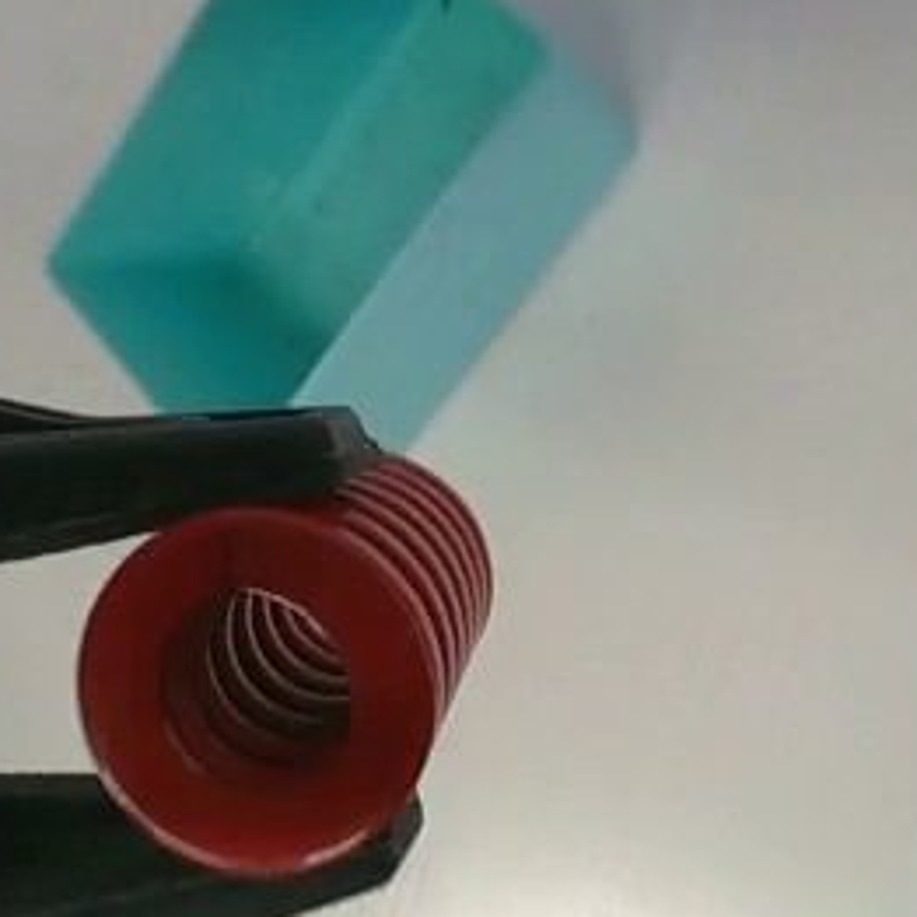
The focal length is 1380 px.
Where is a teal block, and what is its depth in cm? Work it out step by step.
Position in the image: (334, 183)
Edges: (162, 71), (496, 331)
Span in pixels = √((496 − 162)² + (331 − 71)²) = 423 px
Physical span ≈ 12.0 cm
Depth = focal length × physical span / span in pixels = 1380 × 12.0 / 423 = 39.1 cm
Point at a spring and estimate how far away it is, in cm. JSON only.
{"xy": [271, 673], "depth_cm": 11.7}
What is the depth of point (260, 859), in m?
0.108
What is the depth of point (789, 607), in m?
0.349
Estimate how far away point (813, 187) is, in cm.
35.0
